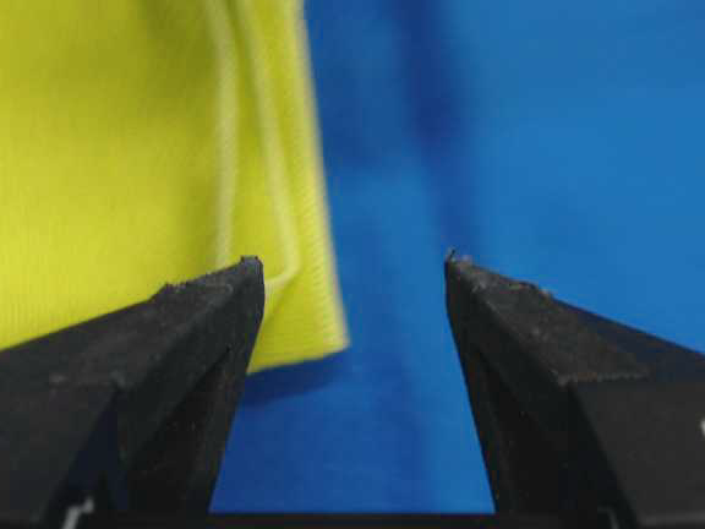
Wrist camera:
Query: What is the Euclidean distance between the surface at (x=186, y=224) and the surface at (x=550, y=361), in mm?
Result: 158 mm
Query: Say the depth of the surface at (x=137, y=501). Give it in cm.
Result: 10.3 cm
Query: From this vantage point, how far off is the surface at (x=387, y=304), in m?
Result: 0.243 m
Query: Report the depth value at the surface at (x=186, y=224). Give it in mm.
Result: 237 mm
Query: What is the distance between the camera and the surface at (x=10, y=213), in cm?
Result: 24.9 cm
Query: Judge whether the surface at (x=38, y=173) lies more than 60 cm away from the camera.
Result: no
